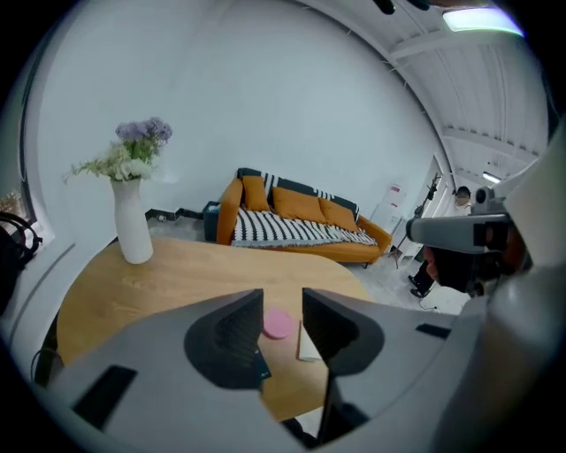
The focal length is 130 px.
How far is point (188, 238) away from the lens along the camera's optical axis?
1.029 m

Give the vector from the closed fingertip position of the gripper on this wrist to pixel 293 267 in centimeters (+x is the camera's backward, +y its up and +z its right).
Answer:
(-38.5, -11.2, 2.7)

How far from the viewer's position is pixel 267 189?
125.5cm

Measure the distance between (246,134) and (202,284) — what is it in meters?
1.235

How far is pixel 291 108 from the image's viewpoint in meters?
1.019

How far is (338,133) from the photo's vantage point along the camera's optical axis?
1.235 meters

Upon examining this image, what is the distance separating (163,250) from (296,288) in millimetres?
450

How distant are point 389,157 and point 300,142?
4.674 feet

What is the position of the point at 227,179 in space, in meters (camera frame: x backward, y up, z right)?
(-1.204, 0.442, -0.545)

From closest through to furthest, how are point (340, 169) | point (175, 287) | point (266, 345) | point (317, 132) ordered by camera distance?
1. point (266, 345)
2. point (175, 287)
3. point (317, 132)
4. point (340, 169)

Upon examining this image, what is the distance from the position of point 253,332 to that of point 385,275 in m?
2.222

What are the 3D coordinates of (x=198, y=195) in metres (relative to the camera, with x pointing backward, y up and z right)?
(-1.188, 0.296, -0.853)

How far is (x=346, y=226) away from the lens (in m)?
1.345

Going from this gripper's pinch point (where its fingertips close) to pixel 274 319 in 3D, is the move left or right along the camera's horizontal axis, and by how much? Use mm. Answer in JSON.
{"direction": "left", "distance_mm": 30}

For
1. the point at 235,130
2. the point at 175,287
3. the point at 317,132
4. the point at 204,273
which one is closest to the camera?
the point at 175,287

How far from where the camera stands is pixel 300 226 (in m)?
1.056

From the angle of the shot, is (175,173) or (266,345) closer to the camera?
(266,345)

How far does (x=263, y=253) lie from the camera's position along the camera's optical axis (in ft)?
1.685

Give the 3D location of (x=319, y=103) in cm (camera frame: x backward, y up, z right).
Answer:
(-104.1, 120.9, 35.8)

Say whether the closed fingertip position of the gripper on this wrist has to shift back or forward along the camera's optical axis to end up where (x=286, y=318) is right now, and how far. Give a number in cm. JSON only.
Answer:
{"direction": "forward", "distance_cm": 18.8}

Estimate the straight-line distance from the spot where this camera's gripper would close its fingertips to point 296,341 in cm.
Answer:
26.9

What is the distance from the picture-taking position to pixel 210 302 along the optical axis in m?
0.079

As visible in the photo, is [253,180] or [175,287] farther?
[253,180]

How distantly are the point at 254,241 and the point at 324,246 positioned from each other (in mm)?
545

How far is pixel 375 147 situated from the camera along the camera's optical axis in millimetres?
1407

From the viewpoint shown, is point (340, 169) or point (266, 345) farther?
point (340, 169)

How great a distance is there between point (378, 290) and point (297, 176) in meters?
1.613
